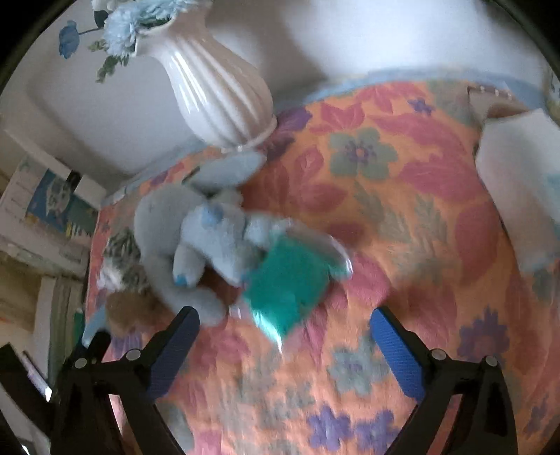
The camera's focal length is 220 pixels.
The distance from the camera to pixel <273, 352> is 12.2 centimetres.
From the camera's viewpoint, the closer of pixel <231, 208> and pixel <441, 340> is pixel <441, 340>.
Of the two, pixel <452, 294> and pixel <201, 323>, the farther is pixel <201, 323>.
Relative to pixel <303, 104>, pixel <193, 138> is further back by 8.1 centimetres.
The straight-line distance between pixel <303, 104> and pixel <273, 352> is 24.9 centimetres.
